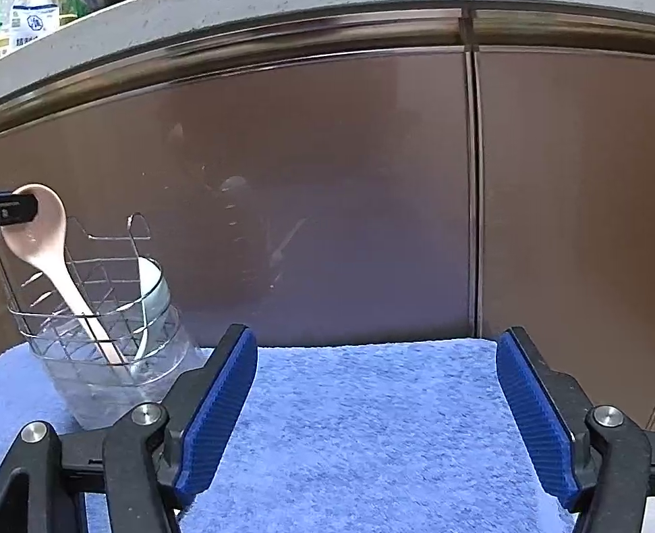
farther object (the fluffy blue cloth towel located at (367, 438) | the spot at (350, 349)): spot at (350, 349)
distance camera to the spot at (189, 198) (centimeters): 35
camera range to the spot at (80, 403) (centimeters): 28
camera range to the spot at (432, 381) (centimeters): 32
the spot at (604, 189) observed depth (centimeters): 31
